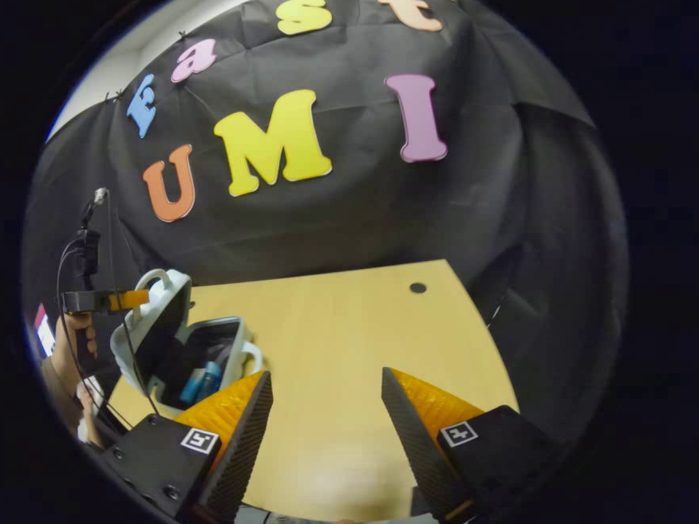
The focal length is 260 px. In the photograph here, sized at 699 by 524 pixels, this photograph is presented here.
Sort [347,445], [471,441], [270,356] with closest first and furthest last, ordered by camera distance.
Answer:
1. [471,441]
2. [347,445]
3. [270,356]

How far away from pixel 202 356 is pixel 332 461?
435mm

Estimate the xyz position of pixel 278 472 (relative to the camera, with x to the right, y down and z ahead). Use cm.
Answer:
(-11.2, 42.3, 30.6)

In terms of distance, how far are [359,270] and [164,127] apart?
0.941m

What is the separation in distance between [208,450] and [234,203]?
2.837 feet

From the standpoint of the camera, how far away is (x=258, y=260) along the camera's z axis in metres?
0.907

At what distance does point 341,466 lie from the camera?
0.318m

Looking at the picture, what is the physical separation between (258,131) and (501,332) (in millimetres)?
1365

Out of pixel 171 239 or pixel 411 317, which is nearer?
pixel 411 317

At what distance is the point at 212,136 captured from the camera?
26.92 inches

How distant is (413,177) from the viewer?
76.9 cm

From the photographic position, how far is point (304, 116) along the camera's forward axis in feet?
2.146

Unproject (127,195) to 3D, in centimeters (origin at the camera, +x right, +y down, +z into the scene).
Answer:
(-87.2, -34.3, 74.3)

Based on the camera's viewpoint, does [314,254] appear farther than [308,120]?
Yes

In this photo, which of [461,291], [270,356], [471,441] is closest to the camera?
[471,441]

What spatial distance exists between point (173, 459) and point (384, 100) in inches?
34.29

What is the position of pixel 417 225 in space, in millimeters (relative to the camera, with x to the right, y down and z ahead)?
(229, -142, 851)

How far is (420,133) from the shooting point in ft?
2.264

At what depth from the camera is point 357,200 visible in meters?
0.797

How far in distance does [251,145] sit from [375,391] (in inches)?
32.17

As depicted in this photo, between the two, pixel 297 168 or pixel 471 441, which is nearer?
pixel 471 441

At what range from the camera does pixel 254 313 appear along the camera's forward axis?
29.90 inches

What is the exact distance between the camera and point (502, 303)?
1.070 meters
